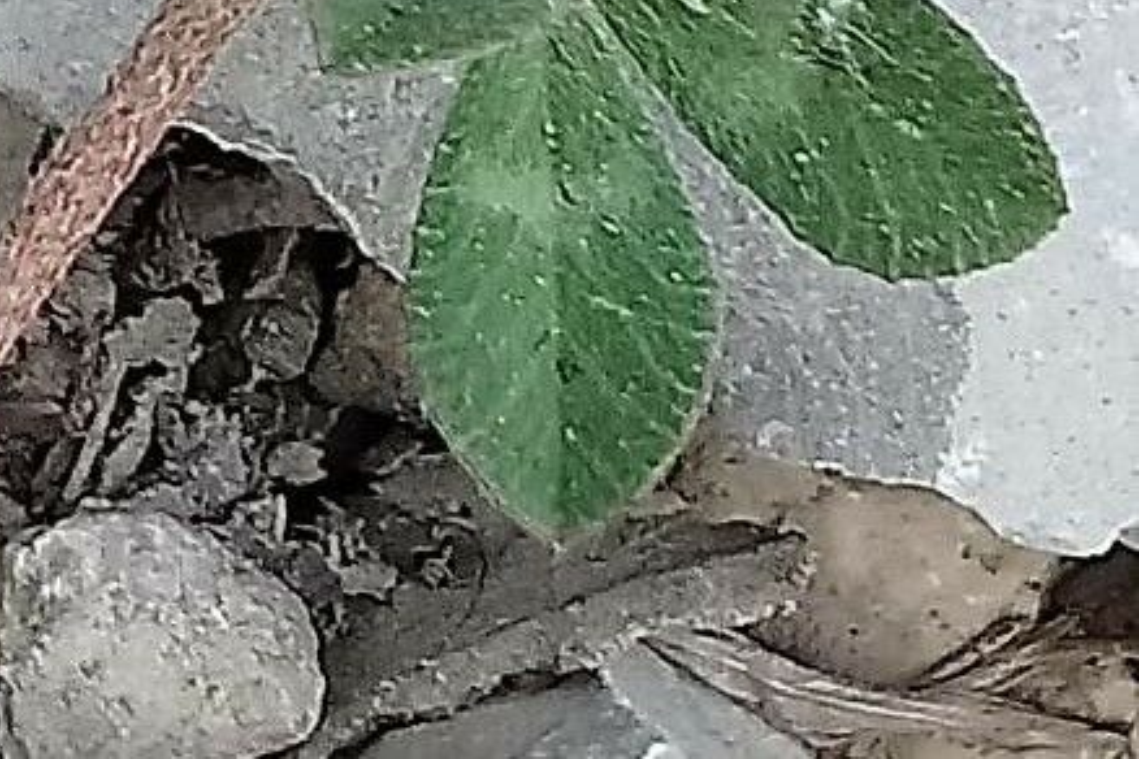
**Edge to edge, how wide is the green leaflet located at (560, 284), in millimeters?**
About 7 millimeters, judging by the image.

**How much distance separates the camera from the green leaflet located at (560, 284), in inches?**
Maybe 4.0 inches.

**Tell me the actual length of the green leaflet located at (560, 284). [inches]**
I'd put the green leaflet located at (560, 284) at 0.4 inches.

